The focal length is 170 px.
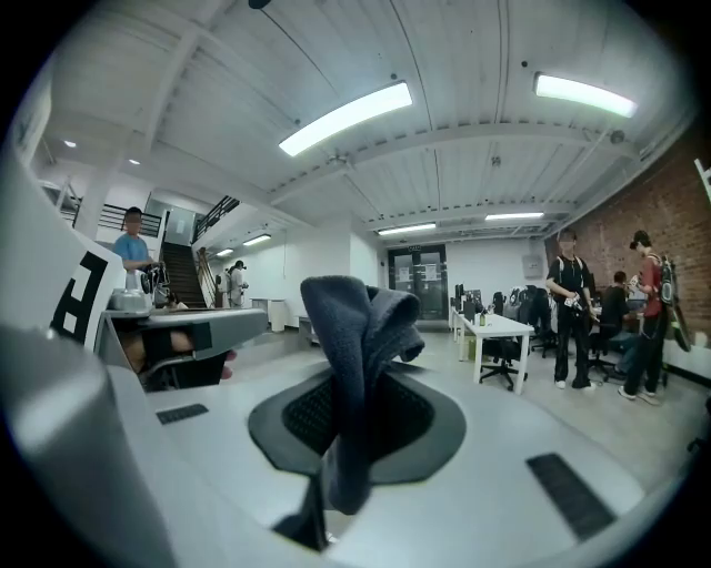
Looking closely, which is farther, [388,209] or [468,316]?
[388,209]

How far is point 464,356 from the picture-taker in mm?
2536

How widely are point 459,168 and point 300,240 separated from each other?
3.53m

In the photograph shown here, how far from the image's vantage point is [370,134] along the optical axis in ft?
5.06

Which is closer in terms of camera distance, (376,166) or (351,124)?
(351,124)

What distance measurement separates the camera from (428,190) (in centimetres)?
259.9

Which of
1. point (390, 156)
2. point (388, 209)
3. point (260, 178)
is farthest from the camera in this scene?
point (388, 209)

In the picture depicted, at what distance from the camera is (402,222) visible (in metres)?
3.60

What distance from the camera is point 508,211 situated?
8.634 feet

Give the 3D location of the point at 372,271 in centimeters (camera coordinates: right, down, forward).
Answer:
(28.3, -17.1, 421.7)

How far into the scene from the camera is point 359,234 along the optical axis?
366.7 cm

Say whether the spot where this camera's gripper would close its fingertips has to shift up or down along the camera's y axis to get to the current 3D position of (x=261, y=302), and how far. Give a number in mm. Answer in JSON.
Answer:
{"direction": "down", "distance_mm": 536}

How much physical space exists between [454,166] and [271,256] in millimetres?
4580

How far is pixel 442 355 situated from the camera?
9.155 feet

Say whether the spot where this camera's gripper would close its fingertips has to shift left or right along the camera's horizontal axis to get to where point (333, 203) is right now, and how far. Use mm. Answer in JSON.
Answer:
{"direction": "left", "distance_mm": 533}

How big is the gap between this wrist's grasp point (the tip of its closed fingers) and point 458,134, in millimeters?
2208

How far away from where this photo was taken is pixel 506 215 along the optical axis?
2.43m

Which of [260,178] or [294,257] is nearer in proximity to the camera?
[260,178]

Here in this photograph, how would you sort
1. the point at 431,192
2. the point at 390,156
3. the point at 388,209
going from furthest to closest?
the point at 388,209
the point at 431,192
the point at 390,156

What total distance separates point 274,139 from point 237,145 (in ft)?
1.70

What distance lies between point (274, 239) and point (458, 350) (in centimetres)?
524.0

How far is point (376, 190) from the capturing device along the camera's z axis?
268.3 centimetres

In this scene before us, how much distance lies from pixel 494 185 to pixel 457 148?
4.055 feet

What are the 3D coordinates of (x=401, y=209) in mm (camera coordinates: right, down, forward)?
(842, -1454, 3327)

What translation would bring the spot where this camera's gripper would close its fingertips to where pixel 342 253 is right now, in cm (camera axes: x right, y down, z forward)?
(-37.2, -54.6, 320.9)

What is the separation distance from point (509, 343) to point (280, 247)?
4.99 m

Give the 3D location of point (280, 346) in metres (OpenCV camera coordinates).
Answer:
(-1.504, 1.279, 2.793)
